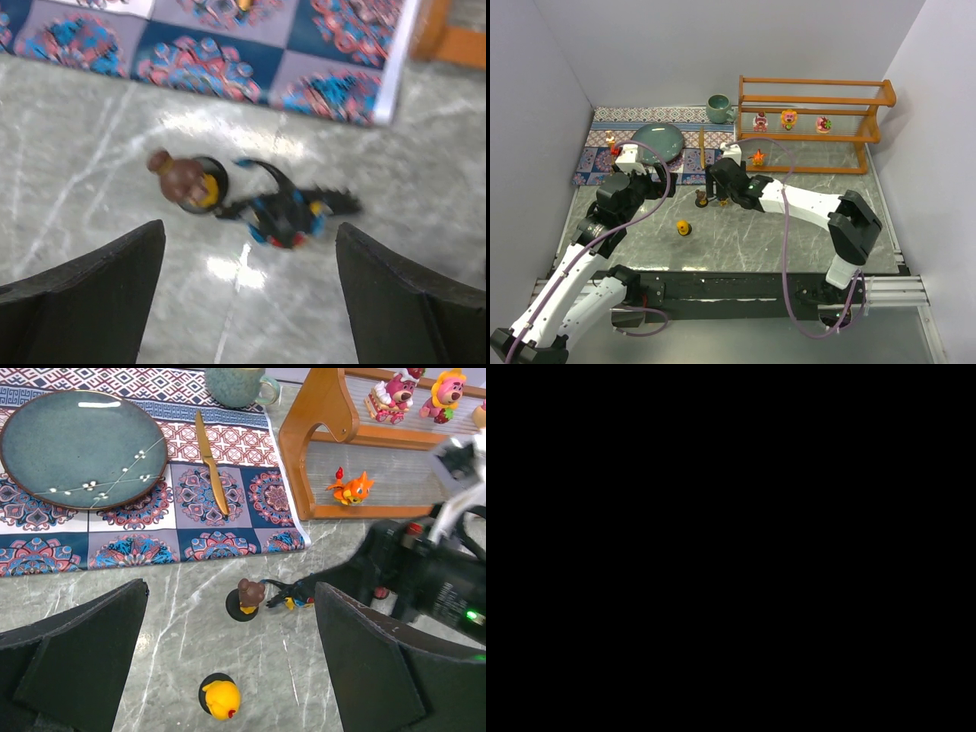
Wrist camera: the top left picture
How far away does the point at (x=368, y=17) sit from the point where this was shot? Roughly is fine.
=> 0.25 meters
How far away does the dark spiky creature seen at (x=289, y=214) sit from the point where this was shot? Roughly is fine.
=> 0.21 meters
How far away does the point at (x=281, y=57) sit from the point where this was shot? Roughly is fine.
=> 0.26 meters
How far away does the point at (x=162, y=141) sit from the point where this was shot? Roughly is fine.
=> 0.29 meters
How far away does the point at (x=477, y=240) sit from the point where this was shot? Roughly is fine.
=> 0.23 meters
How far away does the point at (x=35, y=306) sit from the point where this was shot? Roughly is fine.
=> 0.07 meters
